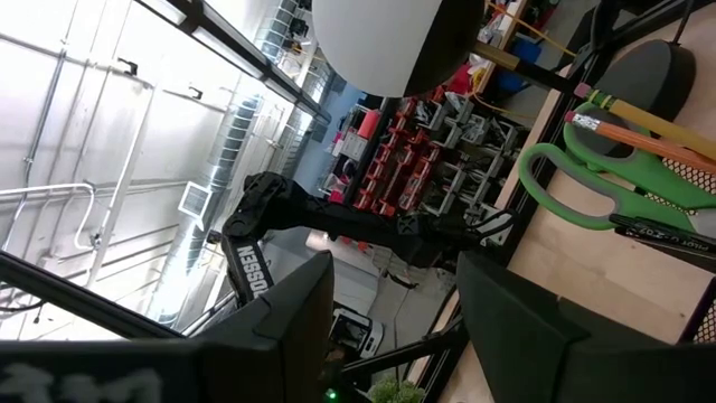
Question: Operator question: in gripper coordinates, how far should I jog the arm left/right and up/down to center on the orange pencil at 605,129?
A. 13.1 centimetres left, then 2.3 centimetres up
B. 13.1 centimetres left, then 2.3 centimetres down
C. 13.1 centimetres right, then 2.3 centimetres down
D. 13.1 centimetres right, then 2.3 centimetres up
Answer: D. 13.1 centimetres right, then 2.3 centimetres up

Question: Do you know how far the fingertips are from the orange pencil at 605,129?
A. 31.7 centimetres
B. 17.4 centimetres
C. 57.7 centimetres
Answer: B. 17.4 centimetres

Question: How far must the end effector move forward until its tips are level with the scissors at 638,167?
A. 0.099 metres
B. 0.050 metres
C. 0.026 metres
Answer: A. 0.099 metres

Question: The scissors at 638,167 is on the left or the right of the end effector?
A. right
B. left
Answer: A. right

